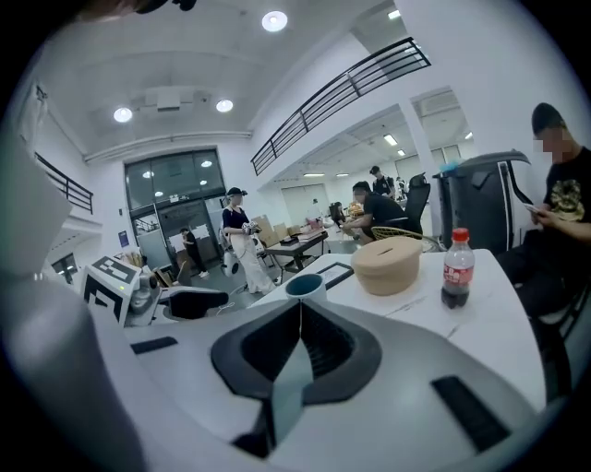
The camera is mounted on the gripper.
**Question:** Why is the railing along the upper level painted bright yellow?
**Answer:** It isn't yellow; the railing is black.

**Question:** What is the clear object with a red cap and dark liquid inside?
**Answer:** It is a plastic bottle of a dark drink, probably cola.

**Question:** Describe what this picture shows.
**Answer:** A gripper's wide-angle view shows a white table with several items on it in a bright, high-ceilinged room where several people are standing or sitting.

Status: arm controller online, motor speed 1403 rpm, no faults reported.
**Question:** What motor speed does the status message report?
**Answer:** 1403 rpm

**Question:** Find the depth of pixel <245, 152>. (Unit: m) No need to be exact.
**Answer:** 5.2 m.

